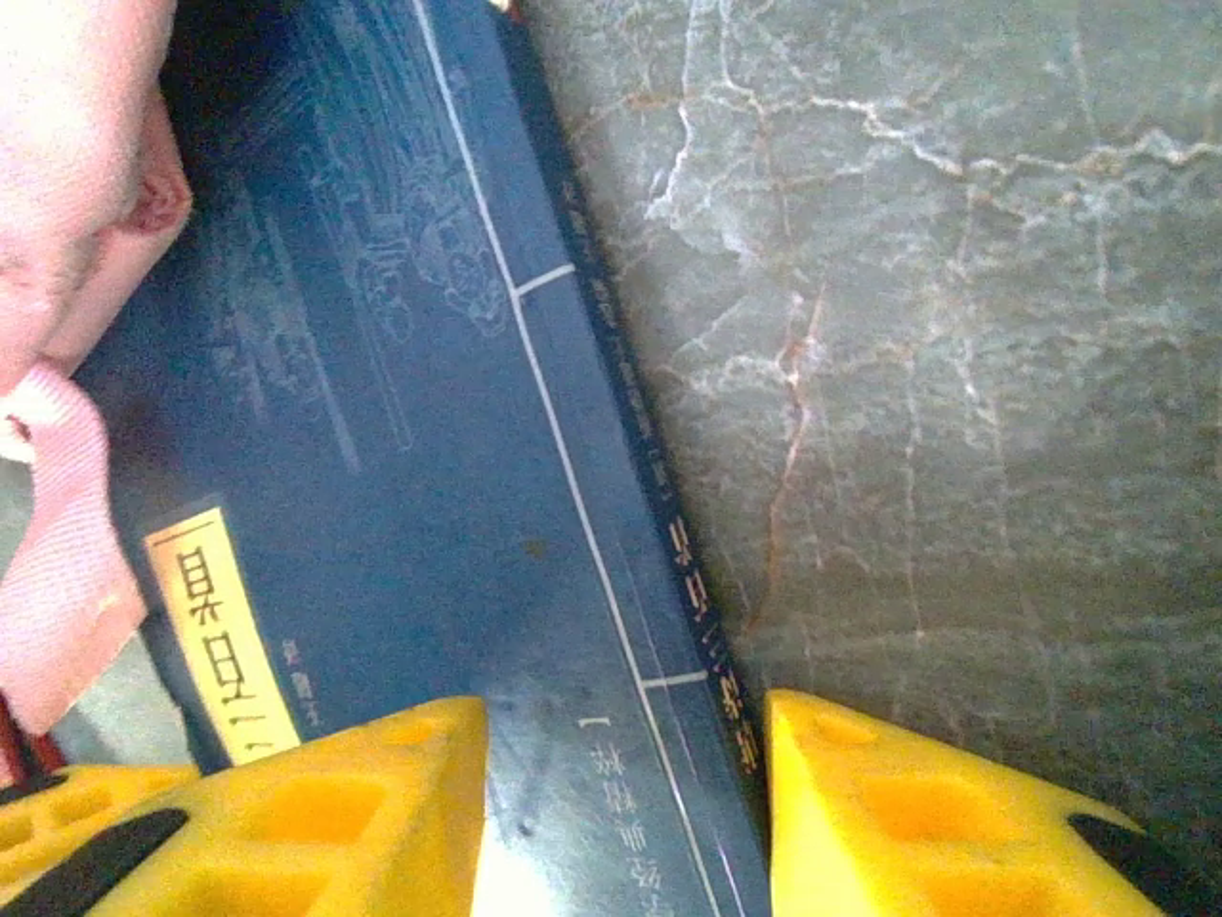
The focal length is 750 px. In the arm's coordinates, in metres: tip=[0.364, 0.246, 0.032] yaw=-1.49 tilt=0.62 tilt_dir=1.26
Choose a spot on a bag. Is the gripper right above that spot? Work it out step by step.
Bag: pixel (77, 155)
Where the gripper would land: (629, 726)
Error right in the image ≈ -0.058 m
Error up in the image ≈ 0.070 m
Image right, in the arm's axes = (cos(yaw), sin(yaw)) = (cos(-1.49), sin(-1.49)) = (0.081, -0.997)
Image up, in the arm's axes = (-sin(yaw), cos(yaw)) = (0.997, 0.081)
Move = error right × image right + error up × image up = -0.058 × (0.081, -0.997) + 0.070 × (0.997, 0.081) = (0.065, 0.063) m
Goal = tip + move = (0.364, 0.246) + (0.065, 0.063) = (0.429, 0.309) m
Length of the move = √(0.065² + 0.063²) = 0.091 m
Lined up (within 0.02 m)? 0.091 ≥ 0.02, so no
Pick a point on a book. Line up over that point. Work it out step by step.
Book: pixel (384, 440)
Where the gripper would land: (629, 726)
Error right in the image ≈ -0.041 m
Error up in the image ≈ 0.032 m
Image right, in the arm's axes = (cos(yaw), sin(yaw)) = (cos(-1.49), sin(-1.49)) = (0.081, -0.997)
Image up, in the arm's axes = (-sin(yaw), cos(yaw)) = (0.997, 0.081)
Move = error right × image right + error up × image up = -0.041 × (0.081, -0.997) + 0.032 × (0.997, 0.081) = (0.029, 0.043) m
Goal = tip + move = (0.364, 0.246) + (0.029, 0.043) = (0.393, 0.289) m
Length of the move = √(0.029² + 0.043²) = 0.052 m
Already lined up (within 0.02 m)? 0.052 ≥ 0.02, so no
